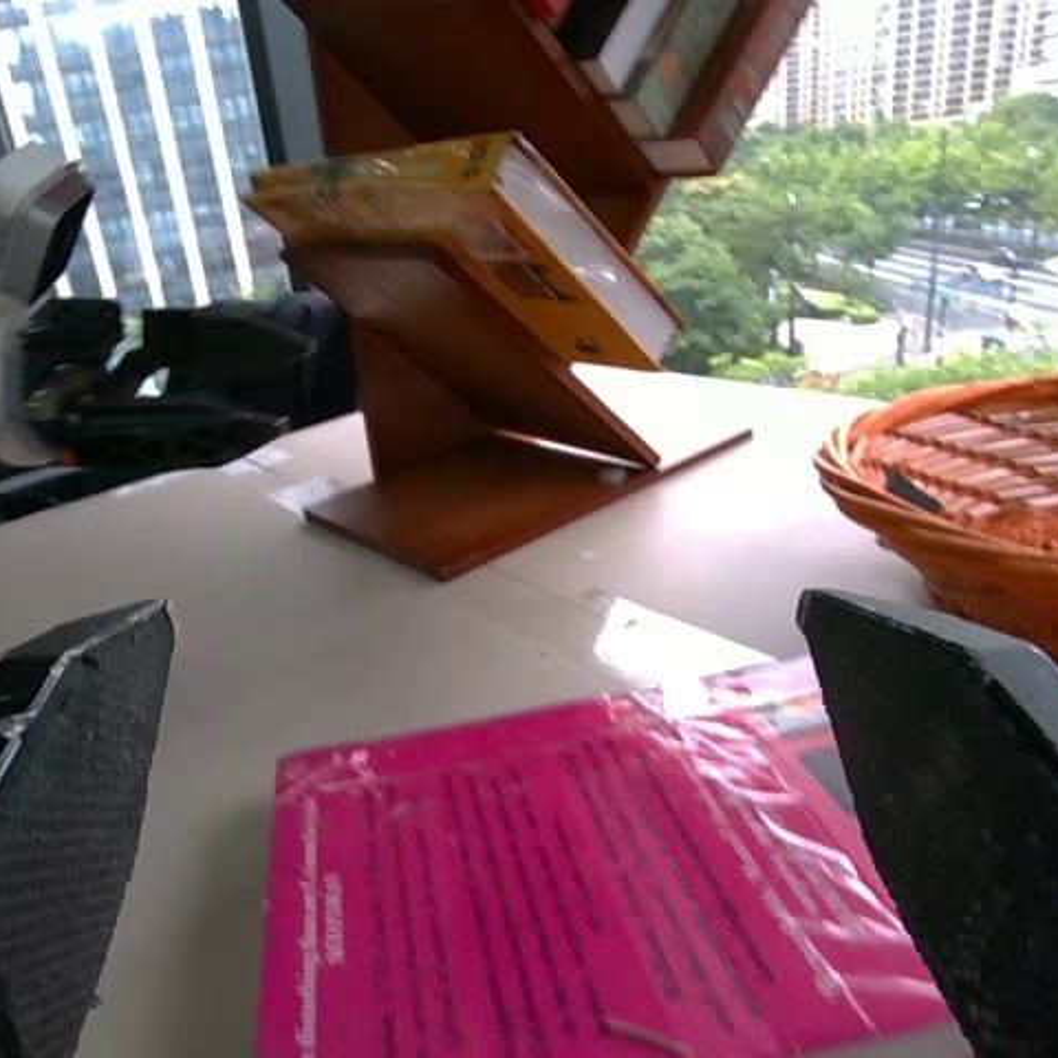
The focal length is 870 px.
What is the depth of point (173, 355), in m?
0.366
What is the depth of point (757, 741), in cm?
24.5
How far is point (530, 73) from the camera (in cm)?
39.8
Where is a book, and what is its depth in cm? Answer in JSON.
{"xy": [483, 199], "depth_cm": 34.9}
